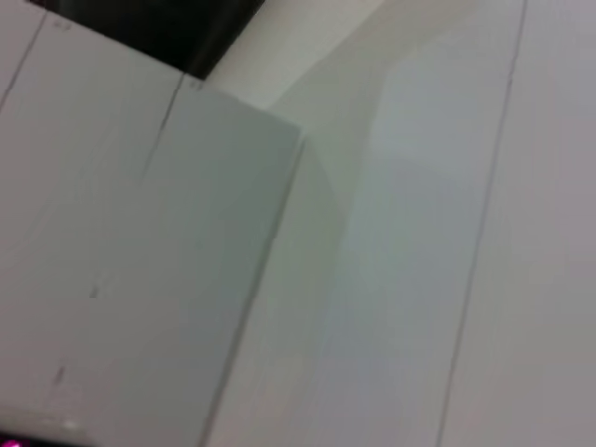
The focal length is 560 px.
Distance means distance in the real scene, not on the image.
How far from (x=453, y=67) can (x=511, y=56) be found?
146 millimetres

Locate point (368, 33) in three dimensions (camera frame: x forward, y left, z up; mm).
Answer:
(1515, -172, 514)

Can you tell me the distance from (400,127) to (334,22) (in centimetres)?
84.5

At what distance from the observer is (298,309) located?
1.261 meters

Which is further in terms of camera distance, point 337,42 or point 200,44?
point 200,44

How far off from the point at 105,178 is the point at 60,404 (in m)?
0.563

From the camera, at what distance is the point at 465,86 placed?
963mm

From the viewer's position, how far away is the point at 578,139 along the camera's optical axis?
27.82 inches

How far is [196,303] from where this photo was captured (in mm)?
1488

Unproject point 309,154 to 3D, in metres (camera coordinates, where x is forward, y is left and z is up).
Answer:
(1.577, -0.016, 0.202)

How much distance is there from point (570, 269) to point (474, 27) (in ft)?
1.784

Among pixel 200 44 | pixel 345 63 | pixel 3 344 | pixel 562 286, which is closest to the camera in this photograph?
pixel 562 286

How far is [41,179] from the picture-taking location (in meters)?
1.418

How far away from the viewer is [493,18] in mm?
970

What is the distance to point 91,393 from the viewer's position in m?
1.368

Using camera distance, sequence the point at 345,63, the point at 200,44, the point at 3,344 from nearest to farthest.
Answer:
the point at 3,344 < the point at 345,63 < the point at 200,44

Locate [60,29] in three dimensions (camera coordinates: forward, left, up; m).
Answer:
(1.490, 0.638, 0.515)

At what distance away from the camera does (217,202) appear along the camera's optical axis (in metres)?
1.556

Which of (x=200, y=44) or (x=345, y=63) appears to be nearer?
(x=345, y=63)

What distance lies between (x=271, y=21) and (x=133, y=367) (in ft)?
5.929

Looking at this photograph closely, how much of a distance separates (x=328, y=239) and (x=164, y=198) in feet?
1.651

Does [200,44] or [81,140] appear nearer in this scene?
[81,140]

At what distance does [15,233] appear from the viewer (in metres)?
1.377
